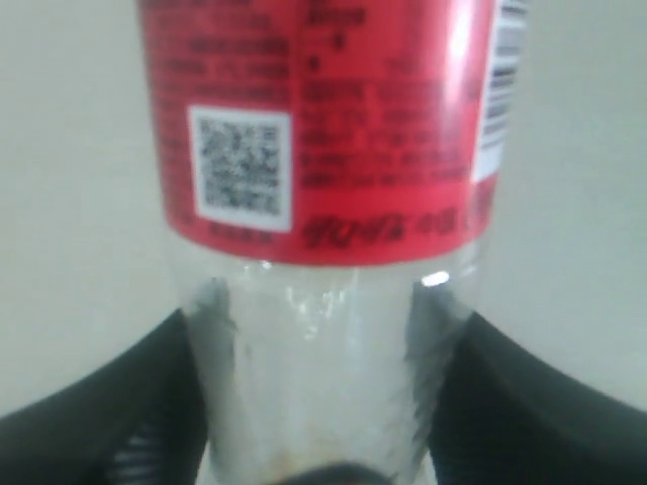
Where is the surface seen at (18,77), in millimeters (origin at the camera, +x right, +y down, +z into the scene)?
(-172, -81, 285)

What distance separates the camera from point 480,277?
0.280 metres

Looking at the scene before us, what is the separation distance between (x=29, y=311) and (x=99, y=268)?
4.2 cm

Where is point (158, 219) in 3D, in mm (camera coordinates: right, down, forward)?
(-91, 0, 278)

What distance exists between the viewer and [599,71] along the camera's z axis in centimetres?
29.6

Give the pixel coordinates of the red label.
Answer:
(318,152)

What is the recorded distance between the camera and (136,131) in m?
0.284

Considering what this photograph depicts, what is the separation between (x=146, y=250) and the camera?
10.84 inches

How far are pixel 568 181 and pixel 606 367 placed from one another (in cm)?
10.5

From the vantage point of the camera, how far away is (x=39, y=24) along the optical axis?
0.951ft

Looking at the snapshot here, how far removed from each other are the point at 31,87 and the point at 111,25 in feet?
0.187

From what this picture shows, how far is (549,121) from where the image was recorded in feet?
0.957

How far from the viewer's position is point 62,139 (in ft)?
0.924

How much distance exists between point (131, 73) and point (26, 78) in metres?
0.059

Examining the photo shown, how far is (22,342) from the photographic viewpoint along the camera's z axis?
0.267 meters
